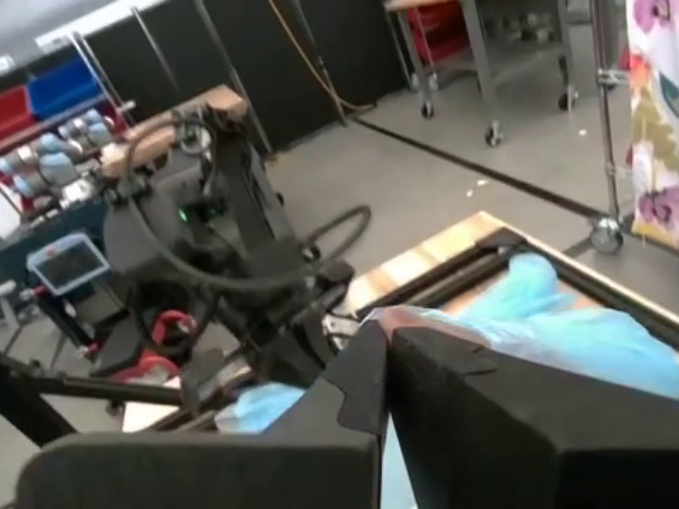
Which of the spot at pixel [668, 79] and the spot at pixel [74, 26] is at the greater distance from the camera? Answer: the spot at pixel [74, 26]
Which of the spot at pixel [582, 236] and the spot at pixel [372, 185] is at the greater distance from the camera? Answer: the spot at pixel [372, 185]
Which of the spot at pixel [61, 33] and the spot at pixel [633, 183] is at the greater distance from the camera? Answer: the spot at pixel [61, 33]
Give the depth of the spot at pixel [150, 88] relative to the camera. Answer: ~4.15 metres
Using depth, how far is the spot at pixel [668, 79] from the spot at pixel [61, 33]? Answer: ~4.47 metres
